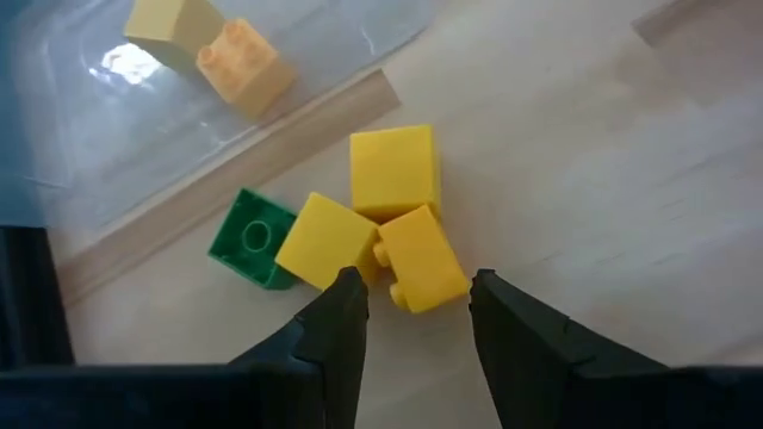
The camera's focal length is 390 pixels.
Farther one, the orange block seen at (242, 66) or the yellow cube seen at (414, 250)?
orange block

Where along the depth axis is the yellow block seen at (394, 154), counting from the camera? I need it in mm. Just the number.
140

Quick check: width of the yellow cube seen at (414, 250)? I need it in mm. Just the number.
20

Could you work out the distance between the orange block seen at (242, 66) and the yellow cube seen at (414, 250)? I need it in mm. Just the number.
116

How far apart, point to point, are the yellow block seen at (394, 154) and the green block seen at (258, 222)? I need it in mm. Just the number.
62

